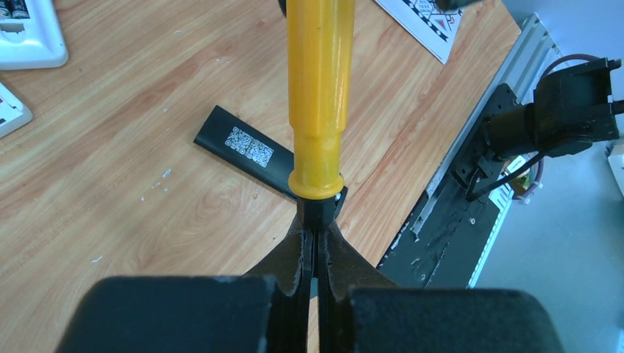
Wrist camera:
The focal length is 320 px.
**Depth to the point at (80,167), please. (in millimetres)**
About 232 millimetres

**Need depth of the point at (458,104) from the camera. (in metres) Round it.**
About 0.44 metres

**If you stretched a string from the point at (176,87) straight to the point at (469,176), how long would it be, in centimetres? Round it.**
About 36 centimetres

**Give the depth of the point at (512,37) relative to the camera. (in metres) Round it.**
About 0.54 metres

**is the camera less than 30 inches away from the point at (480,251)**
Yes

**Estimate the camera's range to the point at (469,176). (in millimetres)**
About 414 millimetres

